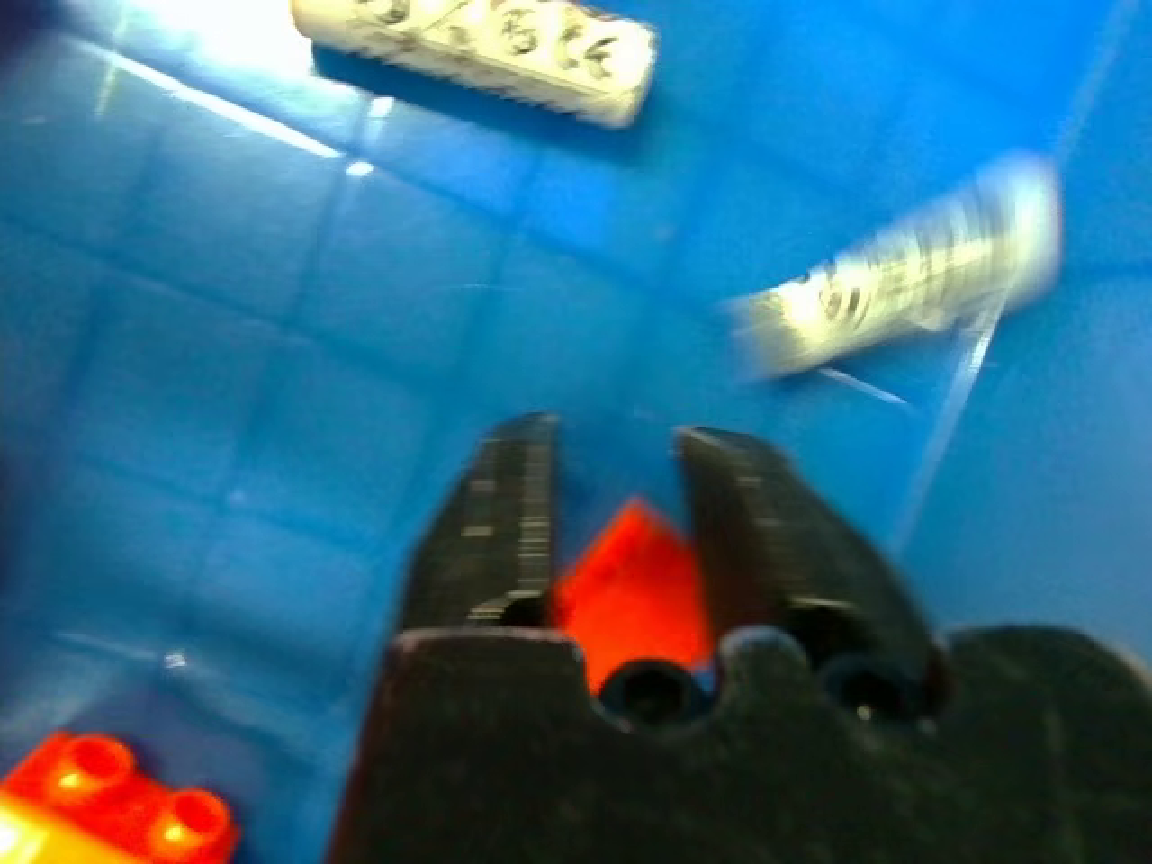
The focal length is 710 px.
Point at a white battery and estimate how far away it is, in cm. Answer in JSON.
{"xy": [978, 251], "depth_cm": 11.3}
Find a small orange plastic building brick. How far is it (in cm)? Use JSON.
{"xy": [78, 819], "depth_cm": 9.2}
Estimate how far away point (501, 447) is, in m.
0.105
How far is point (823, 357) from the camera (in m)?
0.116
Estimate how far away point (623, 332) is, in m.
0.111
